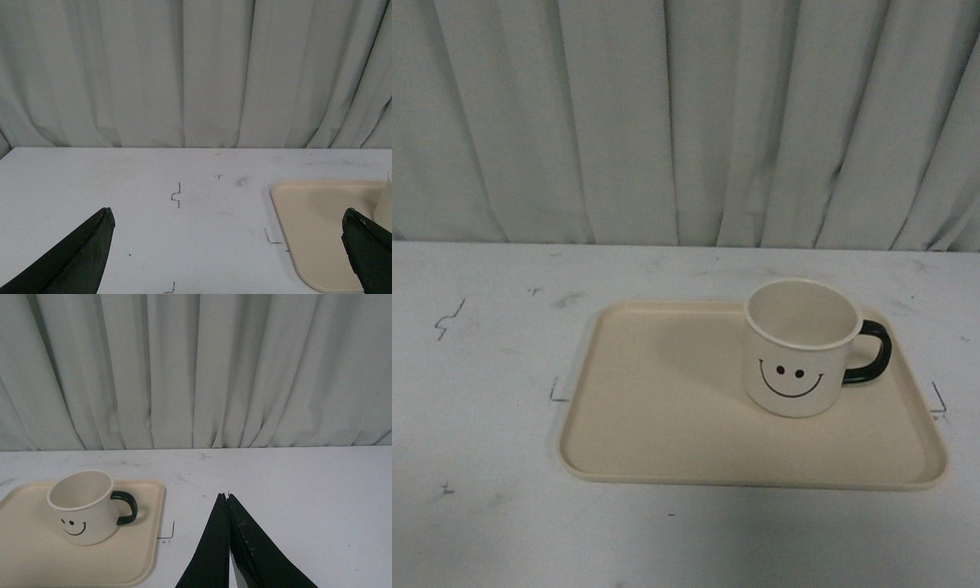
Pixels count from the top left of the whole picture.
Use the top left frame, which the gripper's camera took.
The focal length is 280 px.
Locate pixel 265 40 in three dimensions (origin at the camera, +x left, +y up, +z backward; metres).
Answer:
(-0.121, 0.184, -0.487)

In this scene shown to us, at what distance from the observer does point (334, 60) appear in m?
0.519

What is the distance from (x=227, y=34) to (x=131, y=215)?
34.6 centimetres

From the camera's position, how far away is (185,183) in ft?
1.746

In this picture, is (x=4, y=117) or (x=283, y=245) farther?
(x=4, y=117)

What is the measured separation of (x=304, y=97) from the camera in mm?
562

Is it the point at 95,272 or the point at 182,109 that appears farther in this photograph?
the point at 182,109

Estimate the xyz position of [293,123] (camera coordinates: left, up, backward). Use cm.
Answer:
(-20.9, 5.0, -59.9)

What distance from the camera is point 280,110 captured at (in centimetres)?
57.3

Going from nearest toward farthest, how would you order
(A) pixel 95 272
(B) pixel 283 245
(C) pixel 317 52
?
(A) pixel 95 272, (B) pixel 283 245, (C) pixel 317 52

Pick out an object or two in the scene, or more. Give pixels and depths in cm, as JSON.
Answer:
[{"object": "plate", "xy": [317, 218], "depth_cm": 45.1}]

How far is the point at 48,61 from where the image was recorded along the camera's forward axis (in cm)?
50.3

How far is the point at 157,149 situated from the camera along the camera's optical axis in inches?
25.10

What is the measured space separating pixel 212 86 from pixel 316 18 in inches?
8.31

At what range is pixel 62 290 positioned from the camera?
0.227 ft

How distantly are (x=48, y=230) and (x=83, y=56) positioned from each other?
0.998 ft

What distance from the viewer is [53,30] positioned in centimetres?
47.4

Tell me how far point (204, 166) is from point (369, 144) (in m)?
0.386
